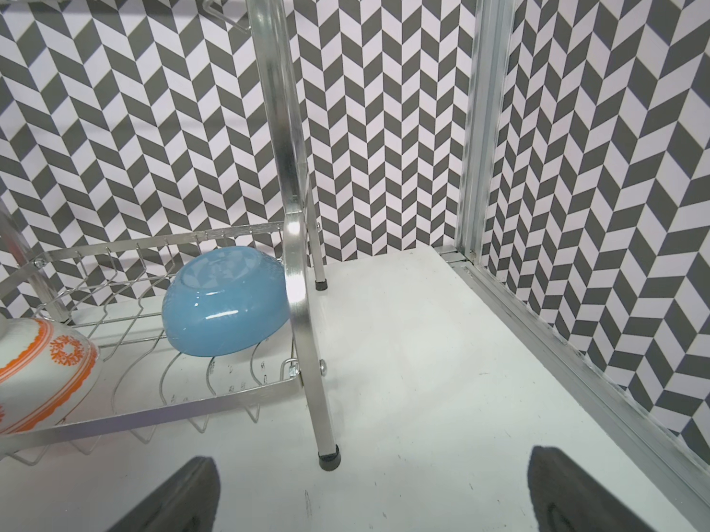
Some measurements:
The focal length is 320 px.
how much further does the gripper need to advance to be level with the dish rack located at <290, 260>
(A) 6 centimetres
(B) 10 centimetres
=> (B)
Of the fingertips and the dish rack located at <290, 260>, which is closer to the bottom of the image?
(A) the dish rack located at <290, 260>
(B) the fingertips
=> (B)
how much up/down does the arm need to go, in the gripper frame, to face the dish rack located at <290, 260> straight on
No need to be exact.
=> Up by 2 centimetres
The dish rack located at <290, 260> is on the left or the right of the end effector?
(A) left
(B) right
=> (A)
